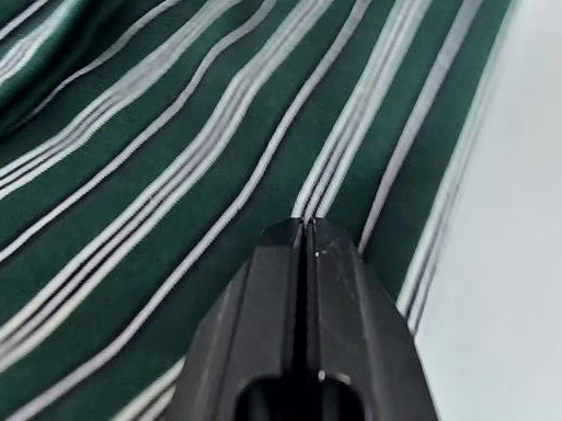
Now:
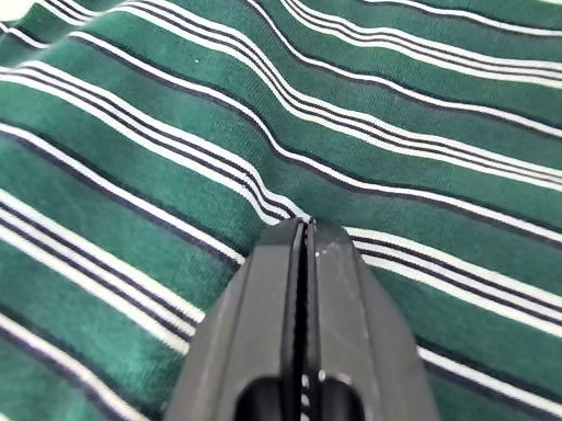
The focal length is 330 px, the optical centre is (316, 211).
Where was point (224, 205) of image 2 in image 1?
moved
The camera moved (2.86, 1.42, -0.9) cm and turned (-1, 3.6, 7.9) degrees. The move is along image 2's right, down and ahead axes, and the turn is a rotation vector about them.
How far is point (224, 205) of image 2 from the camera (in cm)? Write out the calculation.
In image 1: it moved, so can't triangulate
Depth by eye ≈ 9.3 cm
